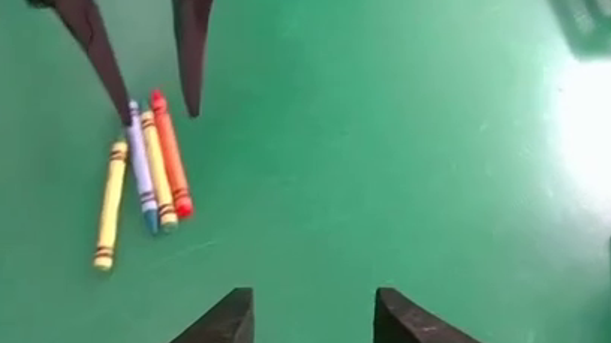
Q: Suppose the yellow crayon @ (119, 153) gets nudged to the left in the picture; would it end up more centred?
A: no
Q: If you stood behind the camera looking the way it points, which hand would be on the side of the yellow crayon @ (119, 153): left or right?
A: left
